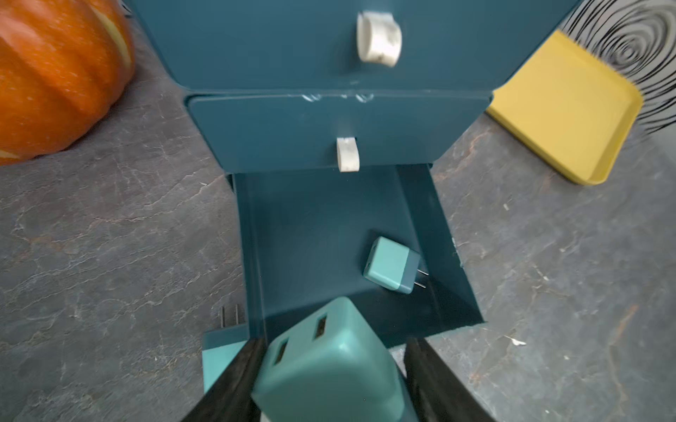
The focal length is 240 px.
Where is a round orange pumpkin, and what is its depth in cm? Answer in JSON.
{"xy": [67, 49], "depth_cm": 18.8}
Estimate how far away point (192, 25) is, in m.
0.09
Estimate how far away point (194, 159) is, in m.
0.27
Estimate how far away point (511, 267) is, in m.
0.28
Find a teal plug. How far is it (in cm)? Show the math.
Position in the image: (393, 261)
Edges: (368, 256), (416, 275)
Size in the image = sqrt((416 - 368)**2 + (275 - 256)**2) = 52 px
Physical size ~ 4.9 cm
Distance from the camera = focal length * physical size / size in the image = 240 * 4.9 / 52 = 22.6 cm
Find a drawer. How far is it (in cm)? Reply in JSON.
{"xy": [271, 132], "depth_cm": 15.0}
